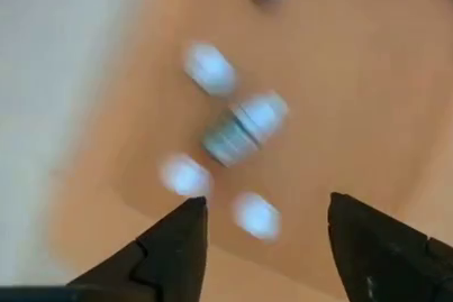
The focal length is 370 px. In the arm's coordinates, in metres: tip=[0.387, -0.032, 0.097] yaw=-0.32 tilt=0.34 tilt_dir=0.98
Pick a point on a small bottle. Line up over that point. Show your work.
Small bottle: pixel (248, 125)
Going straight down, the gripper lands at: (233, 170)
Error right in the image ≈ 0.006 m
Error up in the image ≈ 0.026 m
Image right, in the arm's axes = (cos(yaw), sin(yaw)) = (cos(-0.32), sin(-0.32)) = (0.949, -0.315)
Image up, in the arm's axes = (-sin(yaw), cos(yaw)) = (0.315, 0.949)
Move = error right · image right + error up · image up = 0.006 · (0.949, -0.315) + 0.026 · (0.315, 0.949) = (0.014, 0.023) m
Goal = tip + move = (0.387, -0.032) + (0.014, 0.023) = (0.401, -0.009) m
Length of the move = √(0.014² + 0.023²) = 0.027 m
Lined up before moving (within 0.02 m)? 0.027 ≥ 0.02, so no
